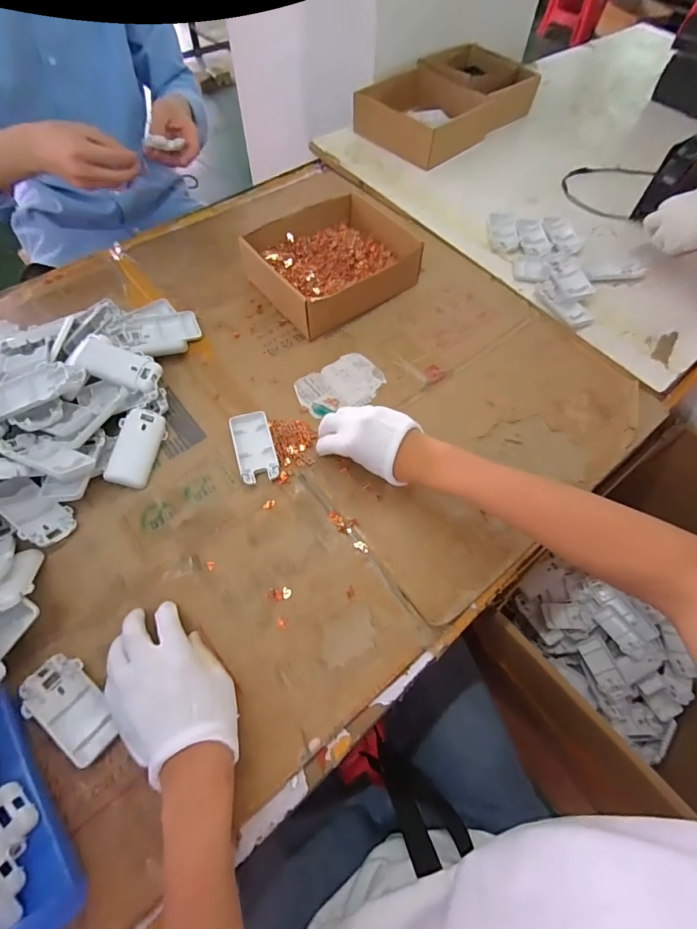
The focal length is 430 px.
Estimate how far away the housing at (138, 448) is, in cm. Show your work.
Edge pixels: (150, 410), (122, 486)
True size ≈ 9.6 cm
Apparent size = √((150 - 122)² + (486 - 410)²) = 81 px
Depth = focal length · true size / apparent size = 430 · 9.6 / 81 = 51.0 cm
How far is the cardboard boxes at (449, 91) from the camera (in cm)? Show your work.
Edge pixels: (370, 141), (524, 65)
True size ≈ 35.6 cm
Apparent size = √((524 - 370)² + (141 - 65)²) = 172 px
Depth = focal length · true size / apparent size = 430 · 35.6 / 172 = 89.0 cm
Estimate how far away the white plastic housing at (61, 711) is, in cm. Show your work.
Edge pixels: (33, 672), (108, 746)
True size ≈ 9.5 cm
Apparent size = √((108 - 33)² + (746 - 672)²) = 105 px
Depth = focal length · true size / apparent size = 430 · 9.5 / 105 = 38.9 cm
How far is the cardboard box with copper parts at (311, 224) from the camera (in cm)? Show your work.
Edge pixels: (262, 294), (403, 219)
True size ≈ 24.4 cm
Apparent size = √((403 - 262)² + (294 - 219)²) = 160 px
Depth = focal length · true size / apparent size = 430 · 24.4 / 160 = 65.6 cm
